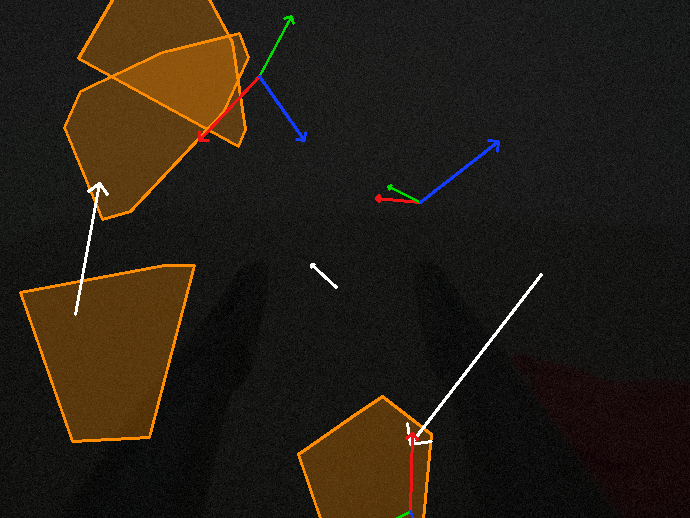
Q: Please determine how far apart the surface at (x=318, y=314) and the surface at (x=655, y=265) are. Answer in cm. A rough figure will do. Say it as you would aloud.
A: thirty-eight centimetres
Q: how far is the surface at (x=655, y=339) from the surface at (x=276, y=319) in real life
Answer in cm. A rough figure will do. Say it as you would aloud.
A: thirty-one centimetres
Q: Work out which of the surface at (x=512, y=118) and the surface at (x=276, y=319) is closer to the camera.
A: the surface at (x=276, y=319)
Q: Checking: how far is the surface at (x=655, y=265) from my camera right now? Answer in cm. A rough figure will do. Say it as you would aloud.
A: forty centimetres
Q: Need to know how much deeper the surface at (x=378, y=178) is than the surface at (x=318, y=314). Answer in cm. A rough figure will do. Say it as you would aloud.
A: thirty-four centimetres
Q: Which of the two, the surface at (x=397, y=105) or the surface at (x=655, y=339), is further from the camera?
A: the surface at (x=397, y=105)
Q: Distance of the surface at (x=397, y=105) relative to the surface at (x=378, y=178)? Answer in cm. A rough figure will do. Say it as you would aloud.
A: twelve centimetres
